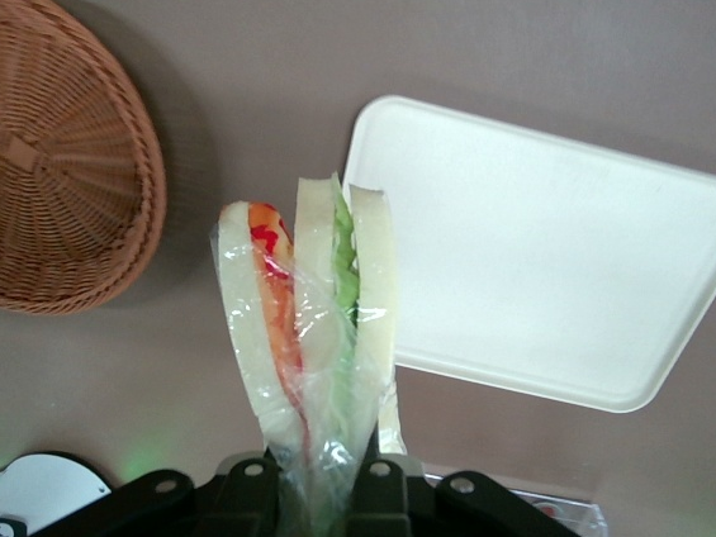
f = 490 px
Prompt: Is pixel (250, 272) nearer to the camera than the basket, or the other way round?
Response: The nearer to the camera, of the basket and pixel (250, 272), is pixel (250, 272).

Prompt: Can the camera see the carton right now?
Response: No

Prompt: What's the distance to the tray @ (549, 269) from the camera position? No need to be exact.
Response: The distance between the lens and the tray @ (549, 269) is 480 millimetres.

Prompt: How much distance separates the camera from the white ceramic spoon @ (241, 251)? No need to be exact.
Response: No white ceramic spoon in view, so I can't say.

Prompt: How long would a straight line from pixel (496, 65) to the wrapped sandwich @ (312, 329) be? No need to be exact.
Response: The 3D distance between pixel (496, 65) and the wrapped sandwich @ (312, 329) comes to 358 millimetres.

